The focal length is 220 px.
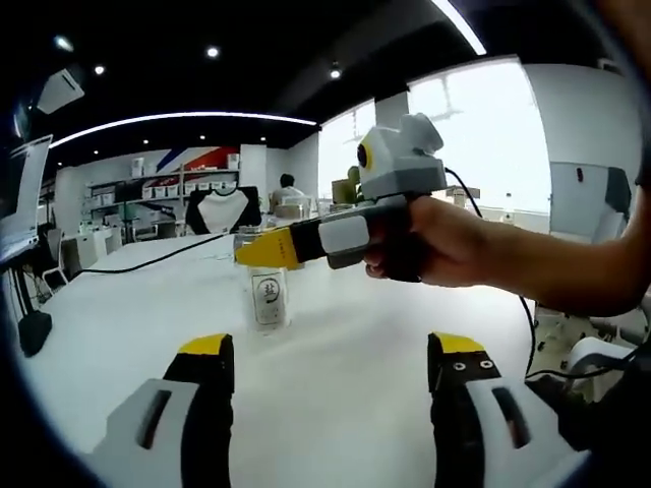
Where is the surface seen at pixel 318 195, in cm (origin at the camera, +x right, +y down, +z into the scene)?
(-29.4, -99.7, 440.9)

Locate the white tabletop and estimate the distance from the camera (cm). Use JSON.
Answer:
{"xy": [336, 336], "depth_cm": 19.1}

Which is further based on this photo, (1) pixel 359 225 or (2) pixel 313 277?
(2) pixel 313 277

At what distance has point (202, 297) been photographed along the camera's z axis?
260mm

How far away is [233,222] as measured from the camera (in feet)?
3.642

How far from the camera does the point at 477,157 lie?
70.75 inches

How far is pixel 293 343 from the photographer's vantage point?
0.178m

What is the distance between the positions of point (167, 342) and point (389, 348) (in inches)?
8.44

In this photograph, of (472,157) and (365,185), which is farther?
(472,157)

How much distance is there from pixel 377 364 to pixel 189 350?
13.4cm

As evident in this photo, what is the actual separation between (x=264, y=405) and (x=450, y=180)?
2598 millimetres

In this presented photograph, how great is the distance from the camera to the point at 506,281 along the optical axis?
0.423 feet

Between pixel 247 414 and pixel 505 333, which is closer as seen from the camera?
pixel 247 414

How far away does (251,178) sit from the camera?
4.767m

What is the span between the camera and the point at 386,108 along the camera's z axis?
2.661m

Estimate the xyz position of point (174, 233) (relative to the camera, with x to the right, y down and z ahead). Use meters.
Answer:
(-3.113, -0.194, 3.359)

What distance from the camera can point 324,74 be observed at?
2.492 metres

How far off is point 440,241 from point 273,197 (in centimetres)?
287.7
